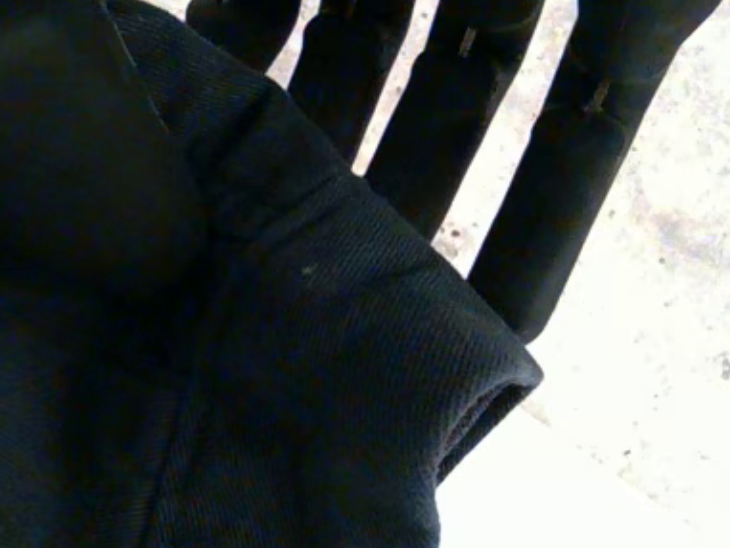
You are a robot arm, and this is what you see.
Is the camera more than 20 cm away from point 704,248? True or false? True.
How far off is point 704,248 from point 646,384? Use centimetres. 9.8 cm.
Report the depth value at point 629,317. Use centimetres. 53.6 cm.
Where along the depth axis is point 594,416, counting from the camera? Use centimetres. 55.1 cm.
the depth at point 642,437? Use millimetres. 547 mm.
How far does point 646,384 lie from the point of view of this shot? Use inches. 21.3 in.
